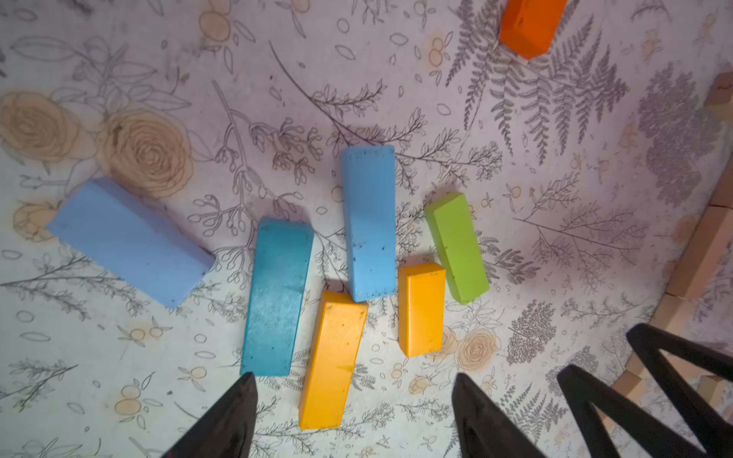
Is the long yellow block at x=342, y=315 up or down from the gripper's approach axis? down
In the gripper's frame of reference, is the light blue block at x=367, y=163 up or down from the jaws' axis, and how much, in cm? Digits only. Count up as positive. +5.9
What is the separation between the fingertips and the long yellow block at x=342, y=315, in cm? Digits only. 6.4
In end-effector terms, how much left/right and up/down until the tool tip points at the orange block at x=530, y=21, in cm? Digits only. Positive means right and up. [+9.8, +12.5]
